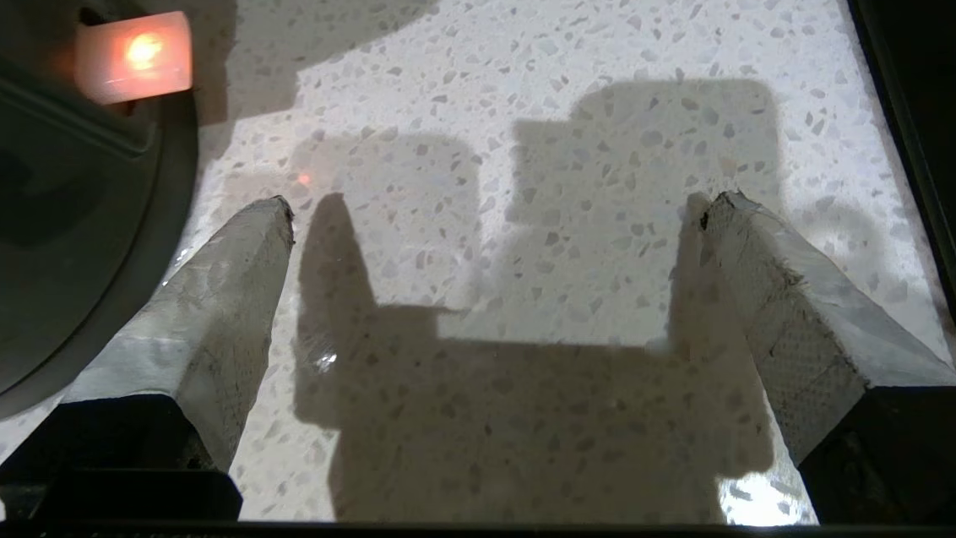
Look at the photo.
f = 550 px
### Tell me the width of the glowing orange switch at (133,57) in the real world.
Approx. 0.025 meters

